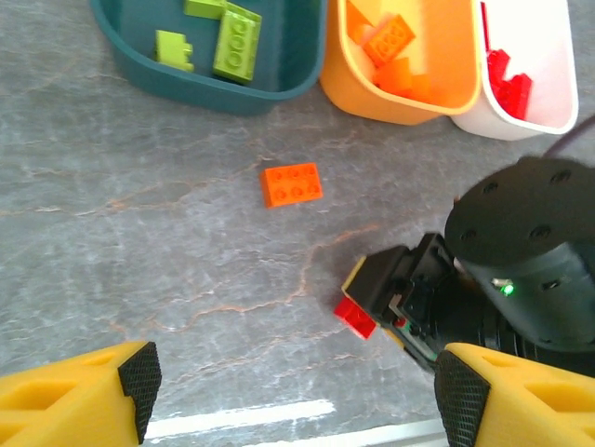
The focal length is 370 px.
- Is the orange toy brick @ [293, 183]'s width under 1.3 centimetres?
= no
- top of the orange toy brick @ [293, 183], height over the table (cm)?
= 2.2
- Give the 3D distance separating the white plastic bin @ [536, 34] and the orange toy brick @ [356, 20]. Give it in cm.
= 28.1
